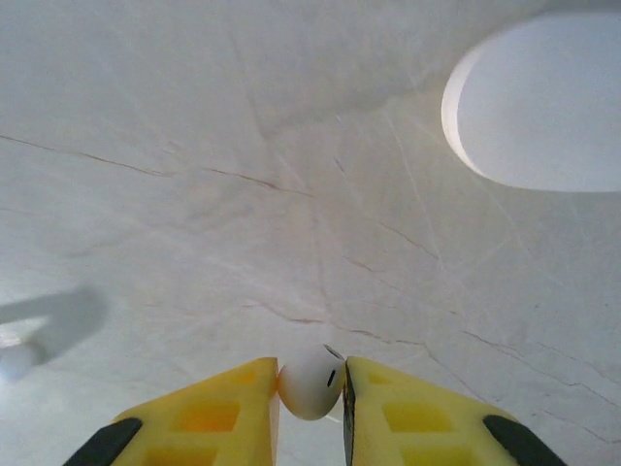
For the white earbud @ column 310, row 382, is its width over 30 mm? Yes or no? no
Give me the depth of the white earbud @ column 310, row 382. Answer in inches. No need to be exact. The white earbud @ column 310, row 382 has a depth from the camera of 3 in.
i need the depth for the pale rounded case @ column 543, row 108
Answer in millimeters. In camera coordinates, the pale rounded case @ column 543, row 108 has a depth of 88 mm.
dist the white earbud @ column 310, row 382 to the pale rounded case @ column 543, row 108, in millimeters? The real-world distance between the white earbud @ column 310, row 382 and the pale rounded case @ column 543, row 108 is approximately 82 mm.
